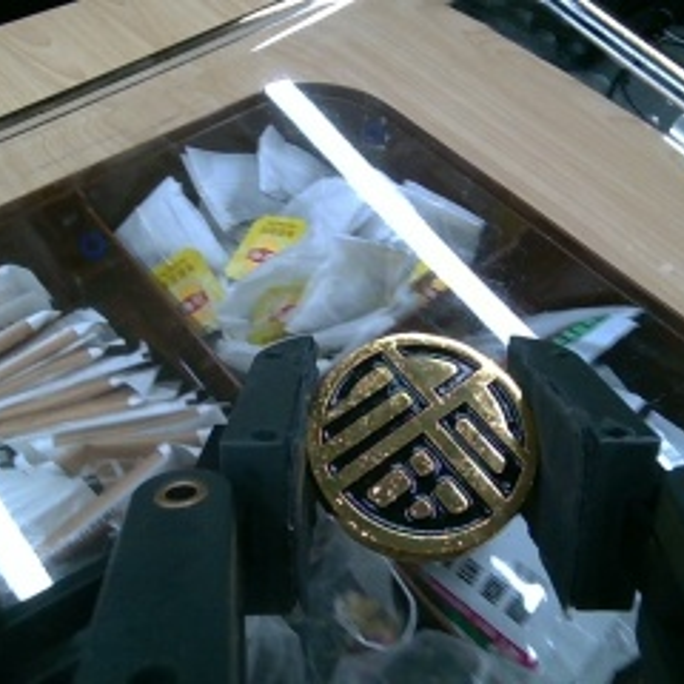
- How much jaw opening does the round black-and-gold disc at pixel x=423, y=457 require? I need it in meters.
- The round black-and-gold disc at pixel x=423, y=457: about 0.032 m.
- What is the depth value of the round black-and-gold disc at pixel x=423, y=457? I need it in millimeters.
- Roughly 89 mm from the viewpoint.
